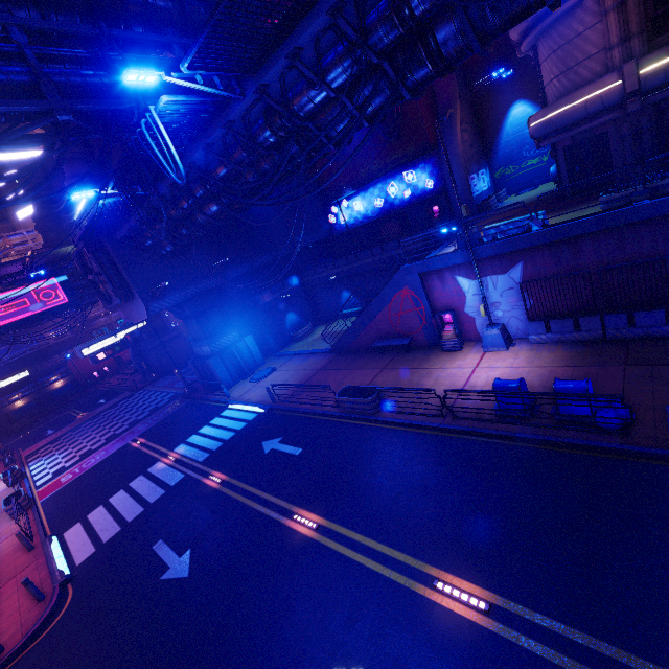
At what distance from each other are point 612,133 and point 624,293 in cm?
828

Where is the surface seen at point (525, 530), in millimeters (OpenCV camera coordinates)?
(4471, 4594, 7840)

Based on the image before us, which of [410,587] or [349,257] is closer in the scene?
[410,587]

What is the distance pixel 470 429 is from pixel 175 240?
18859 millimetres

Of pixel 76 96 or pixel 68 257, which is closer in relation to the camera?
pixel 76 96

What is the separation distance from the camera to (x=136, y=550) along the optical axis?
12734 mm

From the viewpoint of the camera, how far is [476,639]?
639 centimetres

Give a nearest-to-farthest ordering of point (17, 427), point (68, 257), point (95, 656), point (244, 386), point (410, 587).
point (410, 587) → point (95, 656) → point (244, 386) → point (68, 257) → point (17, 427)

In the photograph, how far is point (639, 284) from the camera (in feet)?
38.0

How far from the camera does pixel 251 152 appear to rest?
1225cm

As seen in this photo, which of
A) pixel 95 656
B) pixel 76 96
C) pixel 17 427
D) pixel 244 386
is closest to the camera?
pixel 95 656

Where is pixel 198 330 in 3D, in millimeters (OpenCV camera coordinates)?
(-10361, -278, 25406)

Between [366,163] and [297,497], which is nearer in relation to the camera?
[297,497]

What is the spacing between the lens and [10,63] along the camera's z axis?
1007cm

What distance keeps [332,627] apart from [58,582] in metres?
11.7

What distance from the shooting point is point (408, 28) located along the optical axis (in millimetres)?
7891

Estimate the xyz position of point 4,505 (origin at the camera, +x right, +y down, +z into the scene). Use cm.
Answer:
(-1941, 1006, 1969)

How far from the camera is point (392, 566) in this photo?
8.30m

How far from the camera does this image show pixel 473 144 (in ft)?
89.2

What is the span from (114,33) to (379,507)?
17.5 m

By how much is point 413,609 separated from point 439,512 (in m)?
2.47

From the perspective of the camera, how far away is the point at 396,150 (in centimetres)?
2780

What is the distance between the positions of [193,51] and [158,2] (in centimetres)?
859
